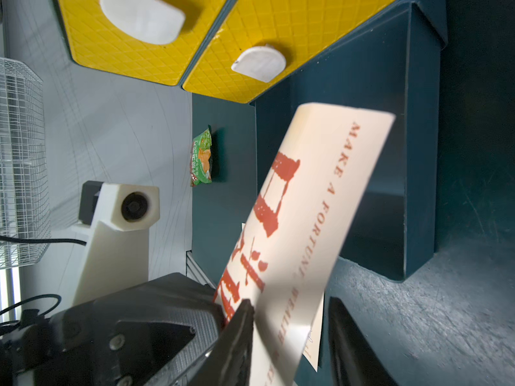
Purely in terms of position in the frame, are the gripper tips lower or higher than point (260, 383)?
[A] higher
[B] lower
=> A
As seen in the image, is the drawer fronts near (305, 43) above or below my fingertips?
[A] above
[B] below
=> A
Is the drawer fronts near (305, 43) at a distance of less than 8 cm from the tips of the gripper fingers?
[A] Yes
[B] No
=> B
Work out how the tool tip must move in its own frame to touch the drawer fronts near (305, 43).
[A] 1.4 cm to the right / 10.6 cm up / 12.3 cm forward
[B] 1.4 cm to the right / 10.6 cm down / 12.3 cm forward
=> A
